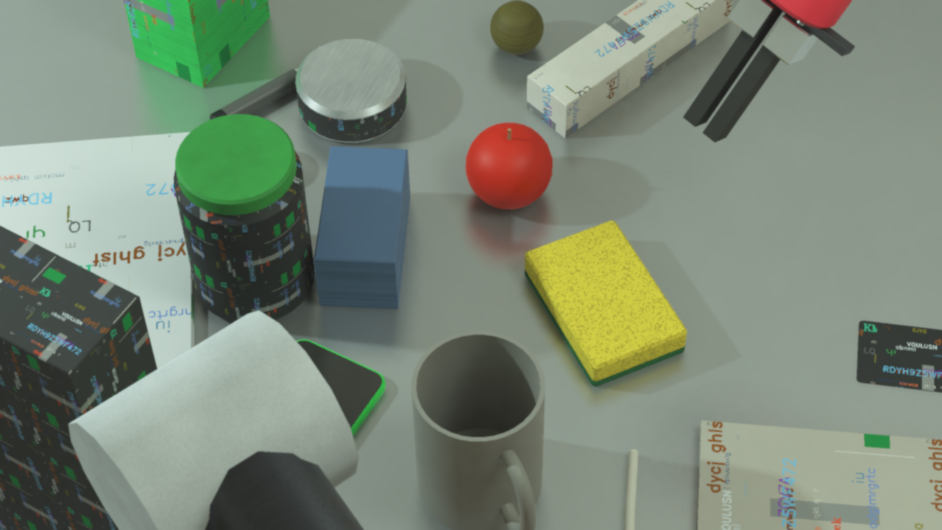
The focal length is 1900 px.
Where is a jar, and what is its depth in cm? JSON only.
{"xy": [244, 217], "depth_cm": 126.9}
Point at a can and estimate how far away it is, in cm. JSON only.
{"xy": [351, 90], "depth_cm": 145.5}
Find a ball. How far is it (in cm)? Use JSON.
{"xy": [516, 27], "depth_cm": 149.3}
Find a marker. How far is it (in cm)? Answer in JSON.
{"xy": [260, 96], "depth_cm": 148.2}
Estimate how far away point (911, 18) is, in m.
1.546
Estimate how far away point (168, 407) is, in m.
0.619
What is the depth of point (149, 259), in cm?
138.8
